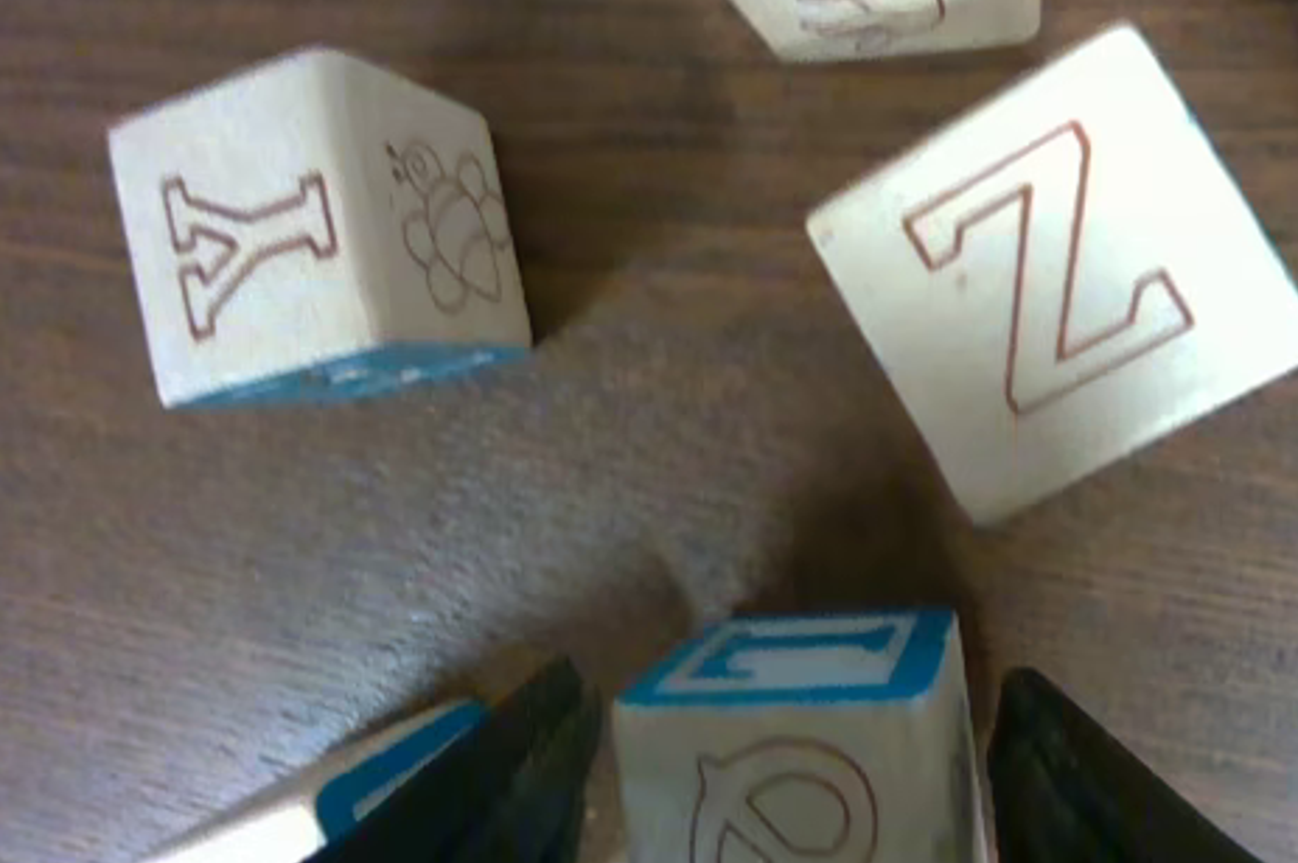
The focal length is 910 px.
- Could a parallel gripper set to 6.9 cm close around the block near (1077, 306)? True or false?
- true
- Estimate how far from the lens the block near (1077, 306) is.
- Around 0.071 m.
